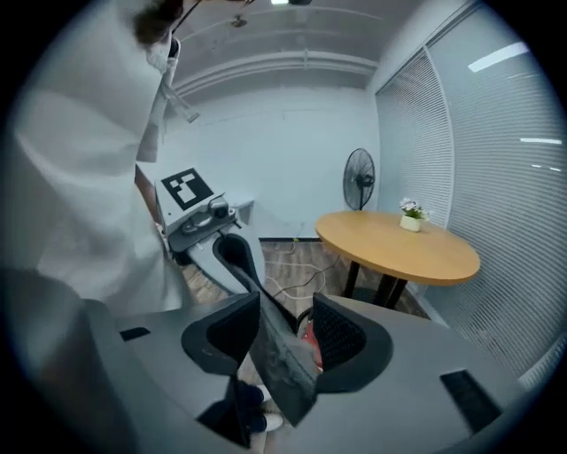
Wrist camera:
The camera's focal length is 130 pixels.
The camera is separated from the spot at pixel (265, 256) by 1.857 m.
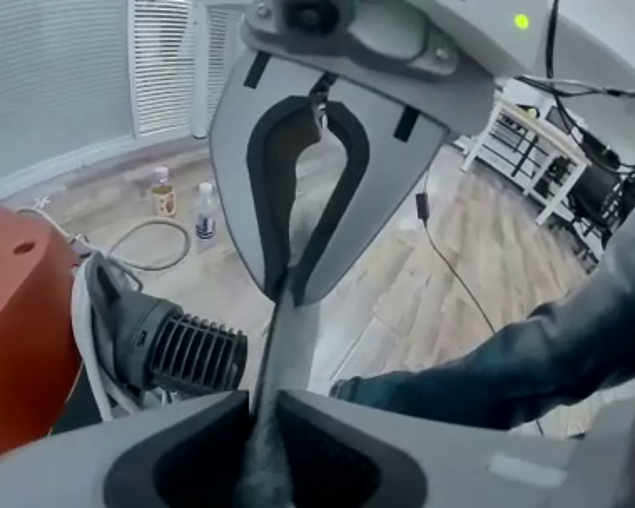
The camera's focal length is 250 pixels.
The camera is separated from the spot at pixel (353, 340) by 0.640 m.
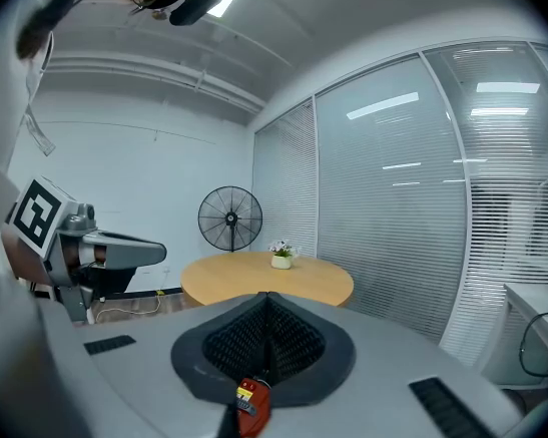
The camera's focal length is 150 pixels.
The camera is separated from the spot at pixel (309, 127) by 1.396 m.
